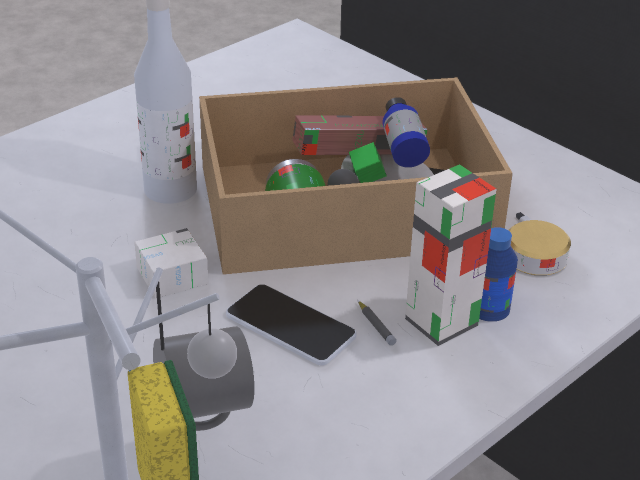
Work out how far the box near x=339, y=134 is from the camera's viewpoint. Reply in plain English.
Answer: The camera is 159 centimeters from the box near x=339, y=134.
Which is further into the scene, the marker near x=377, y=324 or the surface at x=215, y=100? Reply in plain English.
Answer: It would be the surface at x=215, y=100.
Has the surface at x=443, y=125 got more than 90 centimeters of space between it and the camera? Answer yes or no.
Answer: Yes
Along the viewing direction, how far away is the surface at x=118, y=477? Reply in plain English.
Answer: The surface at x=118, y=477 sits about 105 centimeters away.
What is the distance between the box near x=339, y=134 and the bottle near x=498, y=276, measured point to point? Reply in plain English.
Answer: My estimate is 34 centimeters.
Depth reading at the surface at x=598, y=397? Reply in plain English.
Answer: It's about 212 centimeters away.
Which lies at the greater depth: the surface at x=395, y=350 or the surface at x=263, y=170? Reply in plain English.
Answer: The surface at x=263, y=170 sits farther back.
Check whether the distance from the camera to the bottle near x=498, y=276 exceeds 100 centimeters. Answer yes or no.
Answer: Yes
